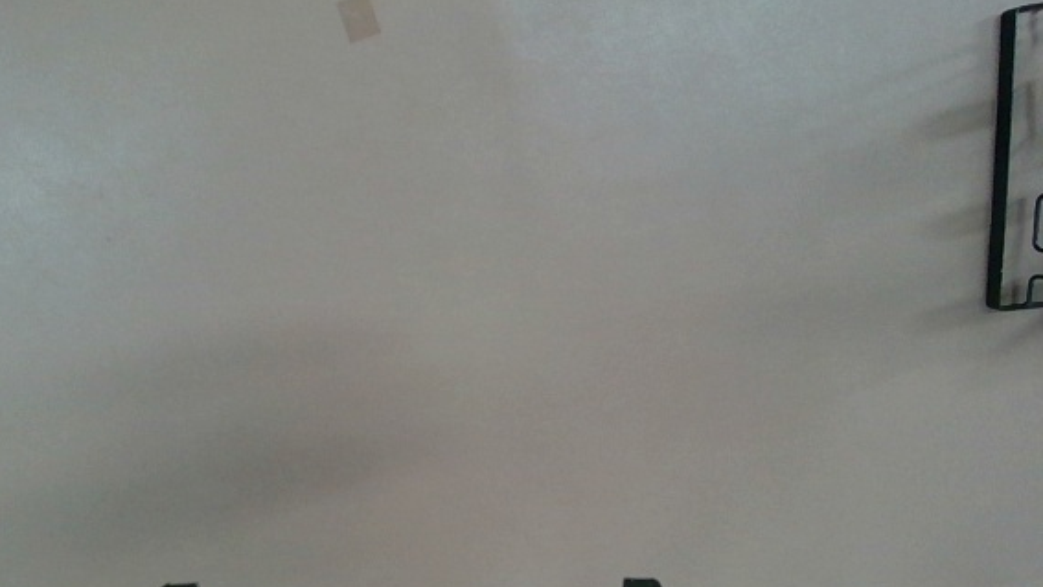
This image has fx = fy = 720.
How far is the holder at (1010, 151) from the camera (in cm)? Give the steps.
Physical size ≈ 22.7 cm
Opposite edges: (1013, 10), (1013, 310)
Apparent size = 310 - 10 = 300 px
Depth = focal length × physical size / apparent size = 720 × 22.7 / 300 = 54.5 cm
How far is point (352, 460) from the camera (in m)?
0.587
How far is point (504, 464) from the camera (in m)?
0.591
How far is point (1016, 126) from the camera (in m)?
0.535
